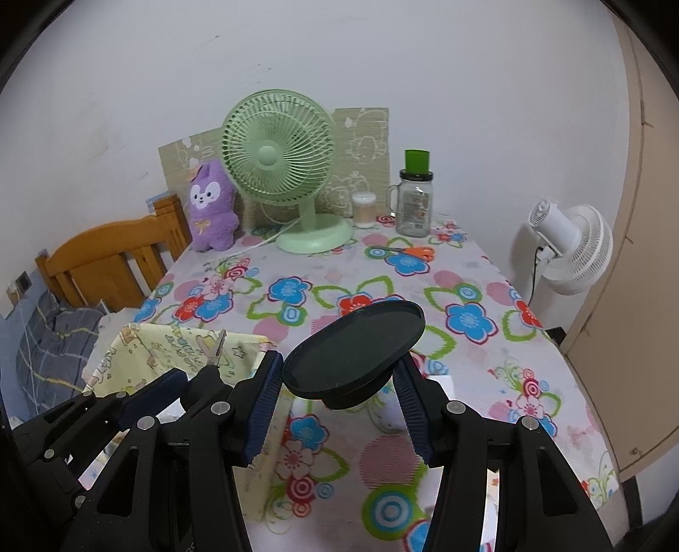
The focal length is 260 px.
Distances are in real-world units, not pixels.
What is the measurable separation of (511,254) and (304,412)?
2.738 ft

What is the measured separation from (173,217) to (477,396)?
74.8 cm

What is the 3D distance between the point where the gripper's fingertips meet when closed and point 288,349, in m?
0.211

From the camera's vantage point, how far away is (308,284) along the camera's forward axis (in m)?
0.437

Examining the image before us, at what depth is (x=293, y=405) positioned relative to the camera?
0.862 feet

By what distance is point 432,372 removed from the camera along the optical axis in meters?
0.280

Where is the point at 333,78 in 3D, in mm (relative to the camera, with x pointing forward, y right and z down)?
(446, -8, -479)

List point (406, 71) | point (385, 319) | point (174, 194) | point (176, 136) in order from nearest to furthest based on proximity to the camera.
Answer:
point (385, 319) < point (406, 71) < point (176, 136) < point (174, 194)

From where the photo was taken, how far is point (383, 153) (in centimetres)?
56.6

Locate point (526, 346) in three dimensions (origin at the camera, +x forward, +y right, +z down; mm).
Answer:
(285, 259, 77)

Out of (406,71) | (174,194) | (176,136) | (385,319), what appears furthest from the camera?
(174,194)

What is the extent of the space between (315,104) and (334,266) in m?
0.284

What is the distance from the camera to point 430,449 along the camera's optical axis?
0.210 ft

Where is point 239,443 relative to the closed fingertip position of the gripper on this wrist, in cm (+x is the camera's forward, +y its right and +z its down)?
(-6.4, -3.1, 0.9)

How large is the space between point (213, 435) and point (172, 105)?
28.95 inches

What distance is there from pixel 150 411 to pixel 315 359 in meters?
0.099

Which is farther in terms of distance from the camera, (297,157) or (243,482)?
(297,157)

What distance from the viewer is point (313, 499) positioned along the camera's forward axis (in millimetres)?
179

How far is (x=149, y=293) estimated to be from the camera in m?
0.759

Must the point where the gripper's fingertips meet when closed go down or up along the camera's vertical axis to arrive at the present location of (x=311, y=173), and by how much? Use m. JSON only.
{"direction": "up", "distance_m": 0.228}

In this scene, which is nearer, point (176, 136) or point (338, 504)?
point (338, 504)

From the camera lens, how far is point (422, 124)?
1.692 ft

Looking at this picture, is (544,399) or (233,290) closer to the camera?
(544,399)

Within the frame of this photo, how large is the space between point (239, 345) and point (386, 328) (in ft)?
0.498

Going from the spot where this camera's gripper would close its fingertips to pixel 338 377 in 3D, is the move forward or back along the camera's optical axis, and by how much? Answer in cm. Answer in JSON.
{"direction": "back", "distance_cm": 3.0}

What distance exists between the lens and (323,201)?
636 millimetres

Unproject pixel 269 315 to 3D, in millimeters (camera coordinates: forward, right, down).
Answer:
(381, -102, 37)
